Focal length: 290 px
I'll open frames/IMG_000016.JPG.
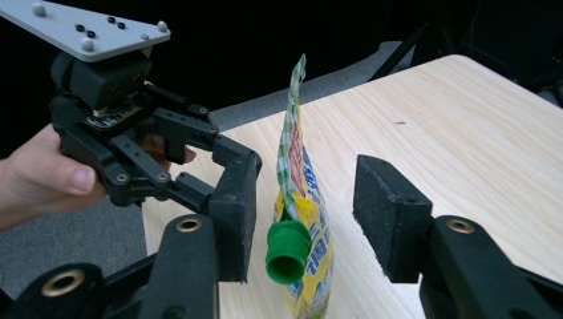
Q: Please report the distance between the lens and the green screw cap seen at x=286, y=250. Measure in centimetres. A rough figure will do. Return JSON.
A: {"value_cm": 8}
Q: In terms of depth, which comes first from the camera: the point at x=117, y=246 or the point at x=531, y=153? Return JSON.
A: {"value": "point at x=531, y=153"}
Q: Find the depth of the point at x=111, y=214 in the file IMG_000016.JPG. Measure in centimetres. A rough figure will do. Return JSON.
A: {"value_cm": 109}
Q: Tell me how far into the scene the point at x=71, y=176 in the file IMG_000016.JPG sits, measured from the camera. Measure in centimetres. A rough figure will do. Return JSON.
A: {"value_cm": 18}
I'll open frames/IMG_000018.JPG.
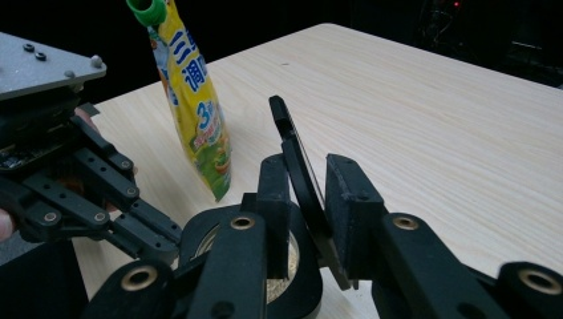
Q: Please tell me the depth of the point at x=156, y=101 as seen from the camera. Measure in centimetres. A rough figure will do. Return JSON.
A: {"value_cm": 45}
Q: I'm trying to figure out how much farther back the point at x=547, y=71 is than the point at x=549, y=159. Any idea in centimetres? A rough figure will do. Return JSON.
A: {"value_cm": 129}
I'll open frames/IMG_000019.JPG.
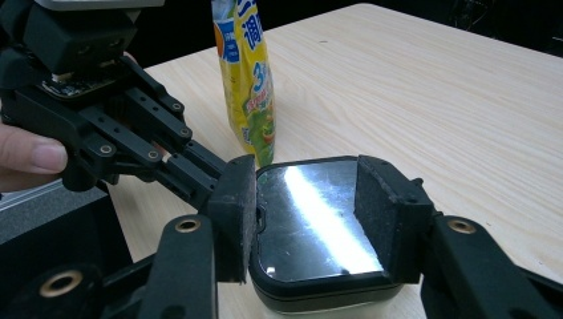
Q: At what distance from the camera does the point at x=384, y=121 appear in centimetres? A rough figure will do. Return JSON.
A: {"value_cm": 33}
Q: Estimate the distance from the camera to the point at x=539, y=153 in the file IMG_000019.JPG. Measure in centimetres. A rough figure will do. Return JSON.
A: {"value_cm": 28}
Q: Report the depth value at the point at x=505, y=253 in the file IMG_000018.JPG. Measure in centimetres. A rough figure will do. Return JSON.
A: {"value_cm": 23}
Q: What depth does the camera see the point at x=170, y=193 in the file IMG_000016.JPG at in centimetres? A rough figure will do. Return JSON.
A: {"value_cm": 18}
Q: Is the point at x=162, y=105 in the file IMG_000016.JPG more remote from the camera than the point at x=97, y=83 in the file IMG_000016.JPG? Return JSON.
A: {"value": true}
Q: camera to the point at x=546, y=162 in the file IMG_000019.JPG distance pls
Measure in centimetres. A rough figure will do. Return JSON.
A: {"value_cm": 27}
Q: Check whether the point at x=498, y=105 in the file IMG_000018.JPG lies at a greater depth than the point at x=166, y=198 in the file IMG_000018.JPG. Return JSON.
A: {"value": true}
